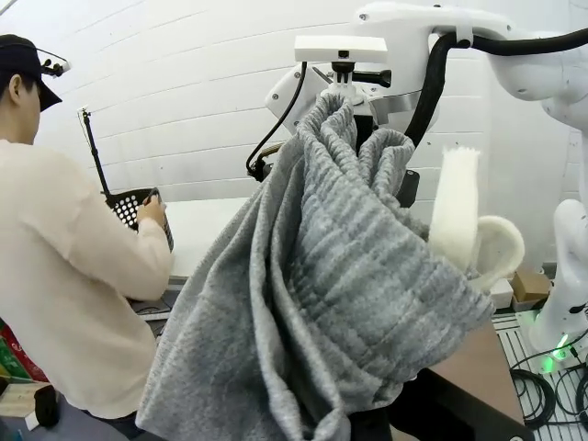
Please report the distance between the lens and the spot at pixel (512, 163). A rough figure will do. Depth: 5 ft.
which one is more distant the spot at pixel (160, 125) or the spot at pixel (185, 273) the spot at pixel (160, 125)
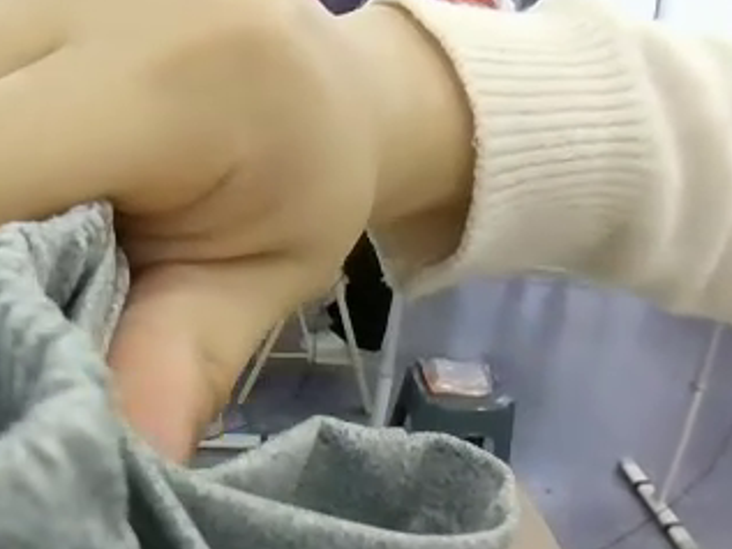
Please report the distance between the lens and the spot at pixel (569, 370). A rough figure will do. Depth: 11 ft.
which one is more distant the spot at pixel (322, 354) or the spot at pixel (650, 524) the spot at pixel (322, 354)
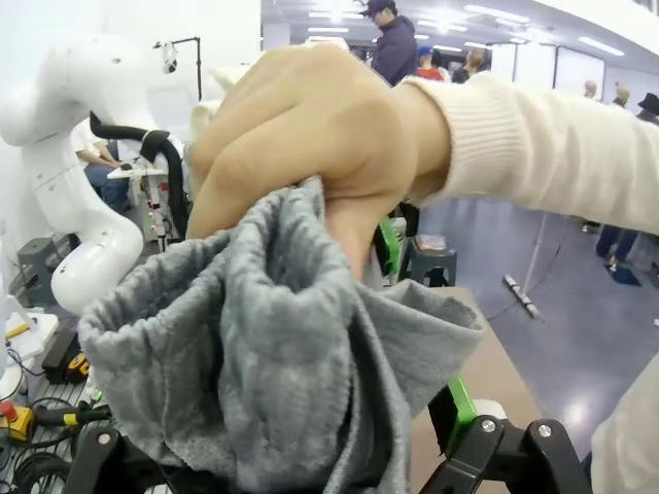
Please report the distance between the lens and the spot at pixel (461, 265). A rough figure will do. Depth: 9 ft.
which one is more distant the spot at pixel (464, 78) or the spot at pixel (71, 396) the spot at pixel (464, 78)
